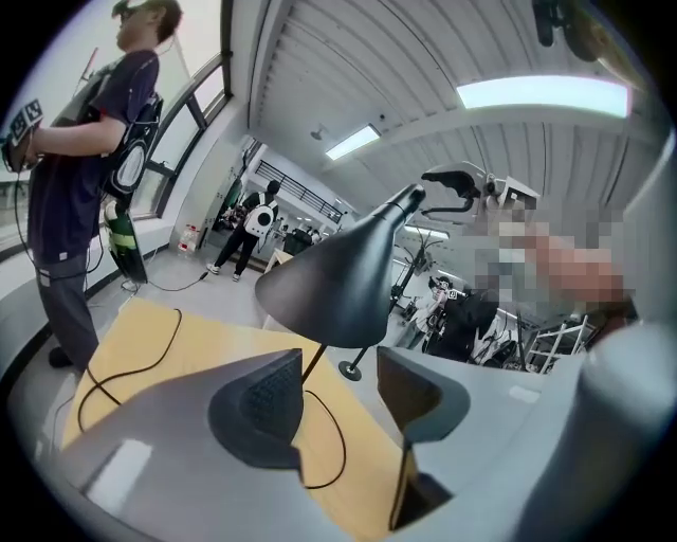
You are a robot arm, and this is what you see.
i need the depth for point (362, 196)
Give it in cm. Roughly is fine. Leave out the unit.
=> 416
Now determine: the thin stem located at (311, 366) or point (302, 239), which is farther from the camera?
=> point (302, 239)
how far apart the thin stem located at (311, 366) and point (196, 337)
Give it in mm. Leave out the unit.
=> 295
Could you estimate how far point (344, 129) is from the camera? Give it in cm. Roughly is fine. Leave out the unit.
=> 202
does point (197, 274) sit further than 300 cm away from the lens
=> no
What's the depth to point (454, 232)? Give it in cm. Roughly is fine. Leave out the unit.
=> 311
